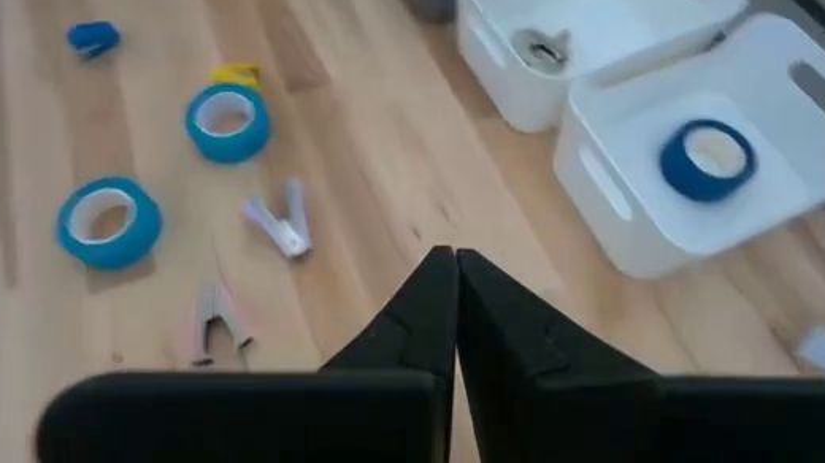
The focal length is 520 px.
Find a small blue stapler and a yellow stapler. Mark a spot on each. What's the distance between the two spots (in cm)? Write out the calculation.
Small blue stapler: pixel (94, 42), depth ≈ 44.3 cm
Yellow stapler: pixel (237, 73), depth ≈ 43.0 cm
Gap across the image ≈ 13.3 cm
Depth gap = 44.3 − 43.0 = 1.3 cm
Total distance = √(gap across the image² + depth gap²) = √(13.3² + 1.3²) = 13.4 cm
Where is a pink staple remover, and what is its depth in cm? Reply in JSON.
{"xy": [221, 313], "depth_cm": 33.4}
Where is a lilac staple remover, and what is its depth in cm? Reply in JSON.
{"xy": [280, 224], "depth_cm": 36.4}
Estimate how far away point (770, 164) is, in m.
0.41
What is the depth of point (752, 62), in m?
0.40
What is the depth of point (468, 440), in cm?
31.5
